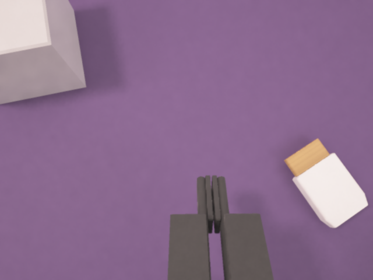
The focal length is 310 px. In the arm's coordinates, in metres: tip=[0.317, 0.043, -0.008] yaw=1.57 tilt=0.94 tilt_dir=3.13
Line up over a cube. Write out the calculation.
Cube: pixel (38, 49)
Where the gripper would land if it went straight down: (204, 187)
Offset right in the picture ≈ -0.081 m
Offset up in the picture ≈ 0.062 m
Picture right, in the arm's axes = (cos(yaw), sin(yaw)) = (cos(1.57), sin(1.57)) = (0.001, 1.000)
Picture up, in the arm's axes = (-sin(yaw), cos(yaw)) = (-1.000, 0.001)
Move = offset right × picture right + offset up × picture up = -0.081 × (0.001, 1.000) + 0.062 × (-1.000, 0.001) = (-0.062, -0.081) m
New position = tip + move = (0.317, 0.043) + (-0.062, -0.081) = (0.255, -0.038) m
Distance to move = √((-0.062)² + (-0.081)²) = 0.102 m
Lined up before the move (within 0.02 m)? 0.102 ≥ 0.02, so no
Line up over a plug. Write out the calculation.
Plug: pixel (326, 184)
Where the gripper would land if it went straight down: (204, 187)
Offset right in the picture ≈ 0.068 m
Offset up in the picture ≈ 0.001 m
Picture right, in the arm's axes = (cos(yaw), sin(yaw)) = (cos(1.57), sin(1.57)) = (0.001, 1.000)
Picture up, in the arm's axes = (-sin(yaw), cos(yaw)) = (-1.000, 0.001)
Move = offset right × picture right + offset up × picture up = 0.068 × (0.001, 1.000) + 0.001 × (-1.000, 0.001) = (-0.001, 0.068) m
New position = tip + move = (0.317, 0.043) + (-0.001, 0.068) = (0.316, 0.111) m
Distance to move = √((-0.001)² + 0.068²) = 0.068 m
Lined up before the move (within 0.02 m)? 0.068 ≥ 0.02, so no
